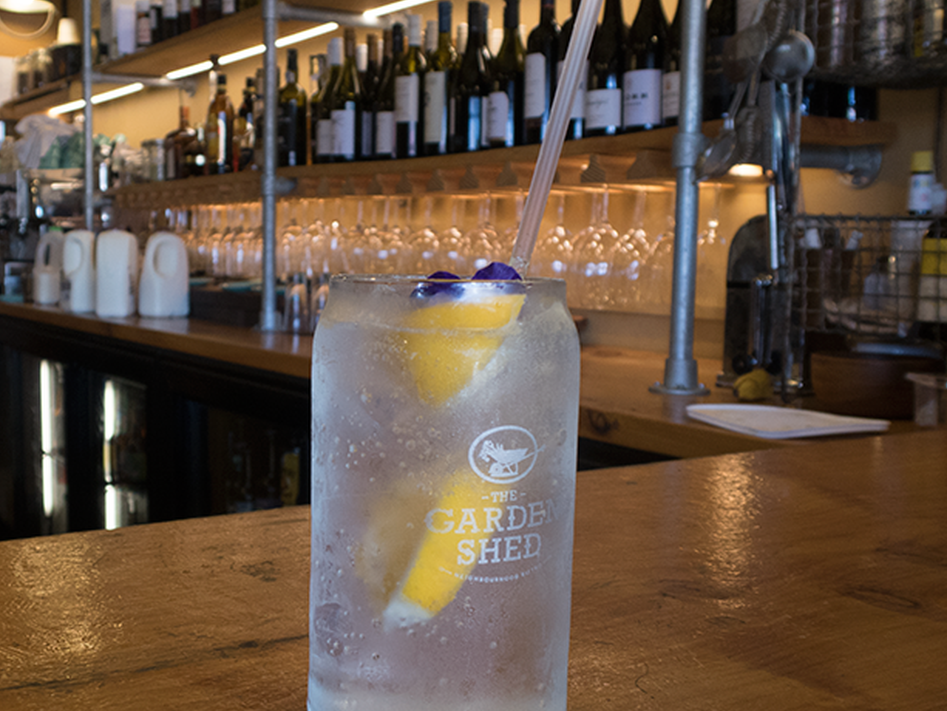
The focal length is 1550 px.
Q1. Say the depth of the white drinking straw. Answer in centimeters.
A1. Estimated at 46.6 centimetres.

